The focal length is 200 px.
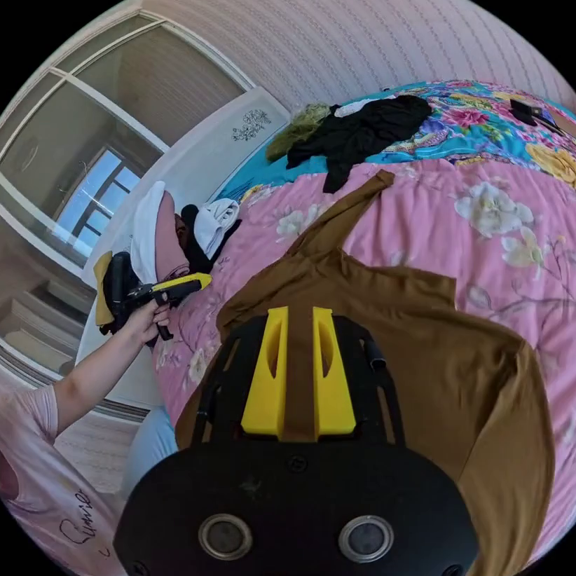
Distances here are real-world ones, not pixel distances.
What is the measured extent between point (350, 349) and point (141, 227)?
73.2 centimetres

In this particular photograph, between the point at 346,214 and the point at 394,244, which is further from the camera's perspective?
the point at 346,214

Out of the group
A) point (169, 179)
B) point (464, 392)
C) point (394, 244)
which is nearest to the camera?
point (464, 392)

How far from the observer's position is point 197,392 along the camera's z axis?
0.38 m

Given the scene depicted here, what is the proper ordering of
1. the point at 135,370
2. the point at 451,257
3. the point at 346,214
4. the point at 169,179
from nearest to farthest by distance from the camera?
the point at 451,257 < the point at 346,214 < the point at 169,179 < the point at 135,370

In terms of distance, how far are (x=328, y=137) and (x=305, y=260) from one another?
22.92 inches

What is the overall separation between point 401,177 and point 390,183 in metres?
0.04

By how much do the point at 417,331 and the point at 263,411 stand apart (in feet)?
0.69

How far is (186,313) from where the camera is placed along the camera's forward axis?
59.8 centimetres

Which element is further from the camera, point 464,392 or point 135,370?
point 135,370

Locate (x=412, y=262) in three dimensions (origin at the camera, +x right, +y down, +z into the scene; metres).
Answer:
(0.170, -0.039, 0.237)

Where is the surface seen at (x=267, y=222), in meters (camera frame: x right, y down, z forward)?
(-0.060, -0.187, 0.547)

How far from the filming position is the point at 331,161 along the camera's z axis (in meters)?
0.52

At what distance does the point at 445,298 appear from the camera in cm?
18.9

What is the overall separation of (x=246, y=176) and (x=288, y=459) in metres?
1.30

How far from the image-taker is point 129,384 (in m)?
1.29

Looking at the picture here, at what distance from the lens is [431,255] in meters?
0.22

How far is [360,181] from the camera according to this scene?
39.3 cm

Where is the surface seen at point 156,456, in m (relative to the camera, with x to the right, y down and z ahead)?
(-0.412, 0.492, 0.374)

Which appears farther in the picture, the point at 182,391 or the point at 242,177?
the point at 242,177

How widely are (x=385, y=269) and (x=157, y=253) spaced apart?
62.7 centimetres

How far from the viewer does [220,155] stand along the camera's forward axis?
1.17m

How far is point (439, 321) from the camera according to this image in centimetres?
18.3
